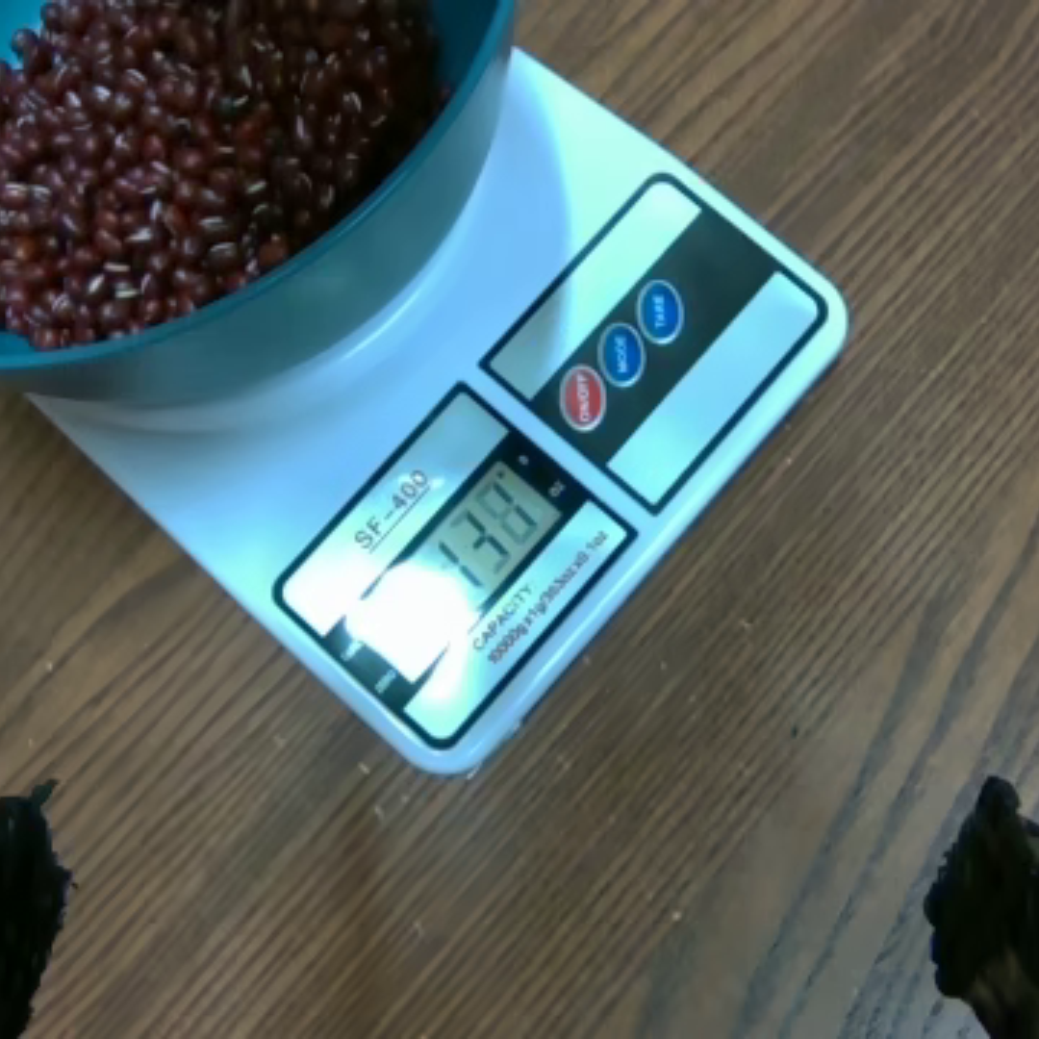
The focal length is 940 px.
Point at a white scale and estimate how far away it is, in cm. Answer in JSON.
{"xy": [434, 503], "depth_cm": 22.1}
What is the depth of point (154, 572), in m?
0.24
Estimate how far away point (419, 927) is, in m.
0.22
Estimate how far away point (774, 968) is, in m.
0.21
